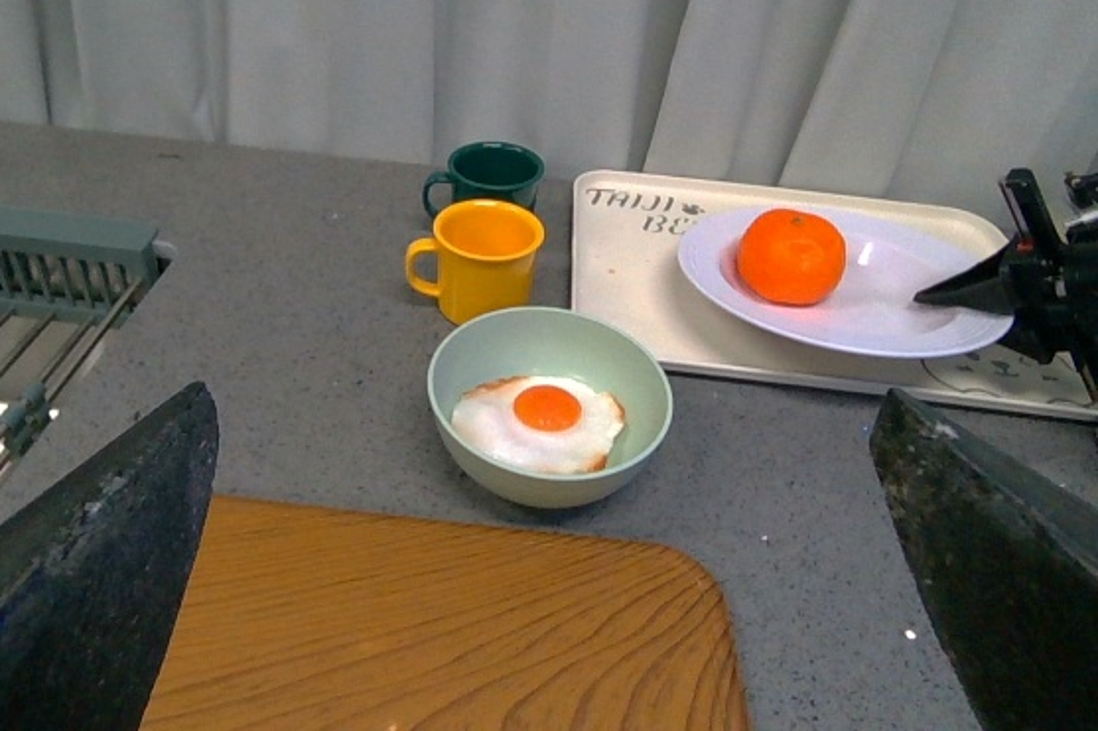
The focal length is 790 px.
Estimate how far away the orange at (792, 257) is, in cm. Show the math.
Physical size: about 7.2 cm
Edge pixels: (738, 257), (844, 257)
Apparent size = 844 - 738 = 106 px
Depth = focal length * physical size / apparent size = 790 * 7.2 / 106 = 53.7 cm
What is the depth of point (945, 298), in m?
0.56
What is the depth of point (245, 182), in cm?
73.3
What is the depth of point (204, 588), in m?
0.37
